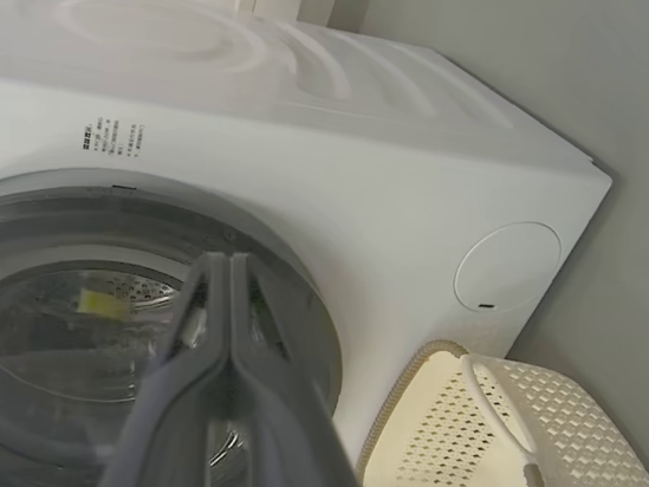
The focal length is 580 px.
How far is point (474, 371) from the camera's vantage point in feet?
1.68

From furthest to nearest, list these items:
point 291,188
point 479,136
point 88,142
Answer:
point 479,136 > point 291,188 > point 88,142

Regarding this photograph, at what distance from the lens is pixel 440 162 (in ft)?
1.60

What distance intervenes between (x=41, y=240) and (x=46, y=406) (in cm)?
24.9

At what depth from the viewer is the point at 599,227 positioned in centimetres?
58.7

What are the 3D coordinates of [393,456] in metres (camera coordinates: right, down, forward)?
(0.071, 0.229, 0.679)

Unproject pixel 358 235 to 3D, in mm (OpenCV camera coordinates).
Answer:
(29, -7, 513)

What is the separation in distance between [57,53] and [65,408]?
0.37 m

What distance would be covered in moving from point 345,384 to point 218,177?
0.28m

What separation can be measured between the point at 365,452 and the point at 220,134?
41.2 cm

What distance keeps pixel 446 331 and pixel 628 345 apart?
0.15 meters

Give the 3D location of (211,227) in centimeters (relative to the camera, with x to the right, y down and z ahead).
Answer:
(-8.3, -1.1, 42.5)

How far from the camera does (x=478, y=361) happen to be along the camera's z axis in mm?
521

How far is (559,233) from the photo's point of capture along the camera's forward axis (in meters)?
0.56

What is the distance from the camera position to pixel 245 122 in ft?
1.40

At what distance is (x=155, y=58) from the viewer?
476 mm

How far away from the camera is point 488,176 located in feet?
1.67

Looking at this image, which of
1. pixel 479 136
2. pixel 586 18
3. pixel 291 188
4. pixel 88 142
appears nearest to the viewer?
pixel 88 142

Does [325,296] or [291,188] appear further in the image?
[325,296]

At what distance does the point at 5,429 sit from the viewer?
56.3 cm

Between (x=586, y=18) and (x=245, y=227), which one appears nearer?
(x=245, y=227)

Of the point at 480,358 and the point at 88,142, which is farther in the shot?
the point at 480,358

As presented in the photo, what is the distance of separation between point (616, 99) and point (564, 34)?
0.11 metres
